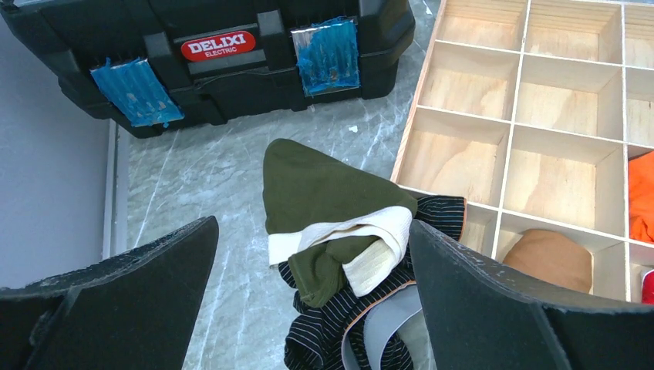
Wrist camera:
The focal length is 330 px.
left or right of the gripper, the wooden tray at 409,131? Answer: Right.
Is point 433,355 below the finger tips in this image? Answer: Yes.
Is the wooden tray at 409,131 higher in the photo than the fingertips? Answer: Yes.
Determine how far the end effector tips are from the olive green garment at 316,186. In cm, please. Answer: Approximately 23.2 centimetres.
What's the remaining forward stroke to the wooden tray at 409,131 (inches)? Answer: Approximately 8.6 inches.
